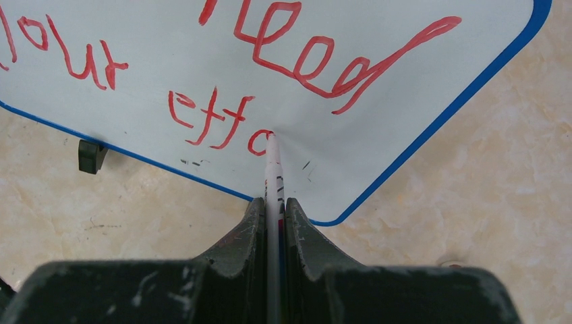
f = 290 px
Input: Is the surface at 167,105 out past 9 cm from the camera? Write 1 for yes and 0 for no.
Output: 1
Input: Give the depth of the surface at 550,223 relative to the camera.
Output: roughly 32.4 cm
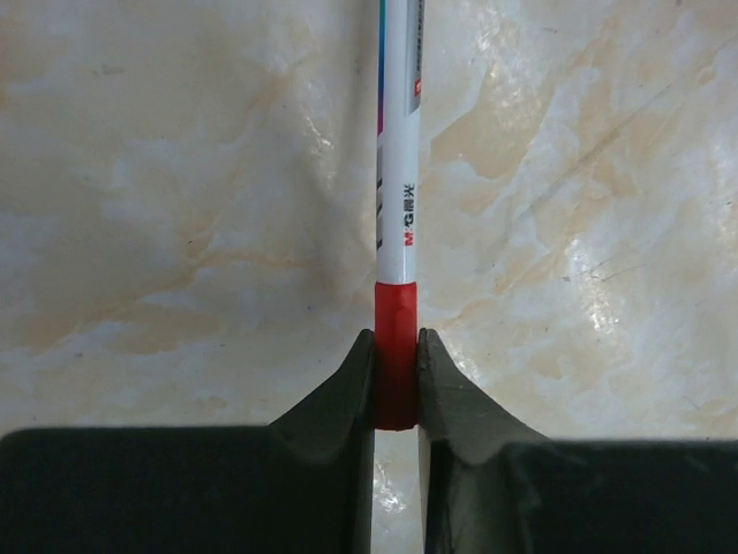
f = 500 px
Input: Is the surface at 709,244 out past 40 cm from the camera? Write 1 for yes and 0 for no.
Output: 0
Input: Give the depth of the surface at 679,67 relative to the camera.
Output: roughly 15.4 cm
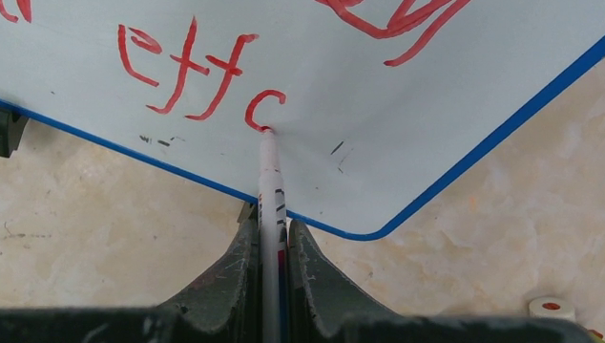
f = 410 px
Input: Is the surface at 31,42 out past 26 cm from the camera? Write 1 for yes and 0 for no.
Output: 0
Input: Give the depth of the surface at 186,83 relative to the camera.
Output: roughly 17.5 cm
